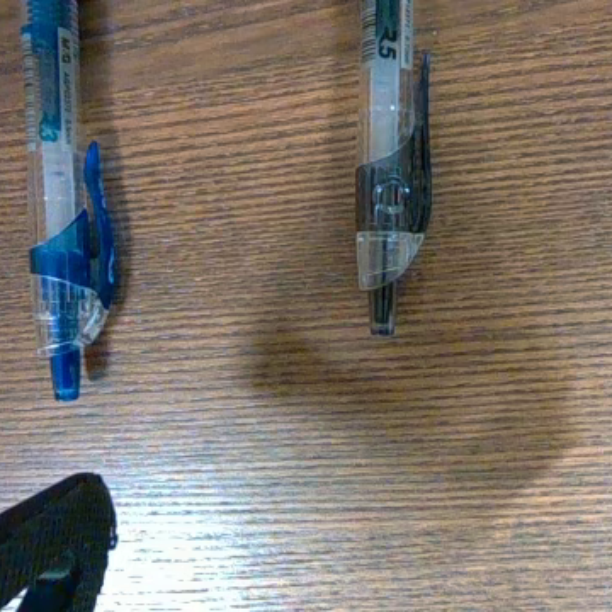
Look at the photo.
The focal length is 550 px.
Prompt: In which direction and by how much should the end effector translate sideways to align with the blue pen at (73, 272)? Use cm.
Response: Maybe 6.5 cm left.

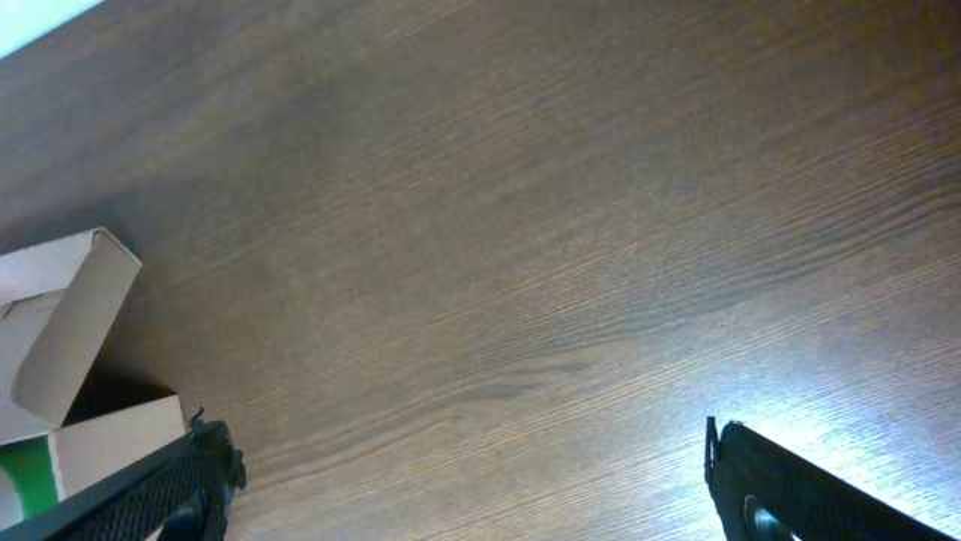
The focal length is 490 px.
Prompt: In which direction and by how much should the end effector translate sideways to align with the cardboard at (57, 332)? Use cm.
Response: Maybe 25.8 cm left.

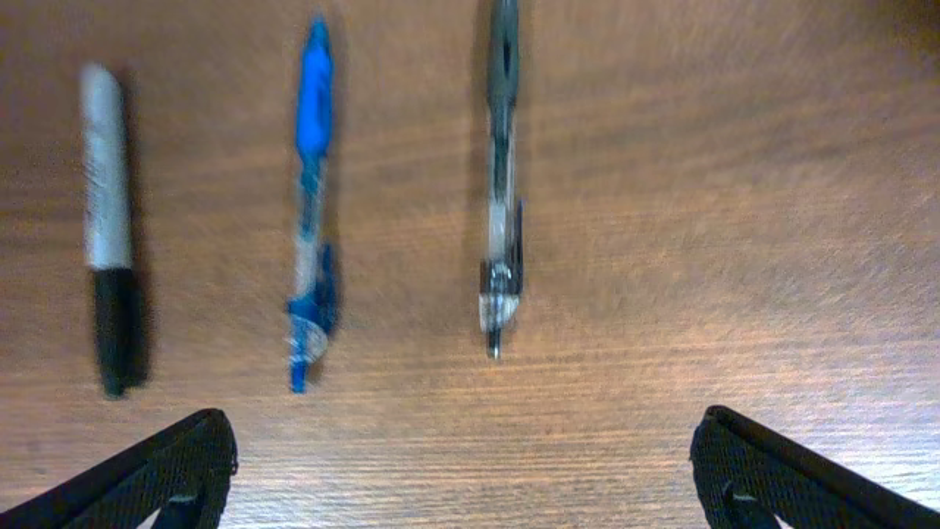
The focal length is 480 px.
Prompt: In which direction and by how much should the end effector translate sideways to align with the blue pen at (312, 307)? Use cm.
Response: Maybe 5.7 cm left.

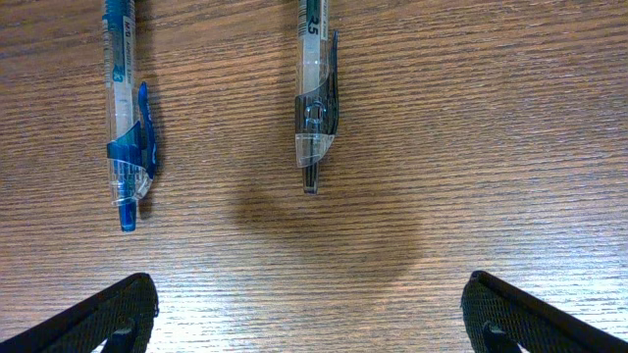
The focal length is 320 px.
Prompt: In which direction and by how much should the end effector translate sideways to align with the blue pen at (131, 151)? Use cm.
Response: Maybe 6.6 cm left.

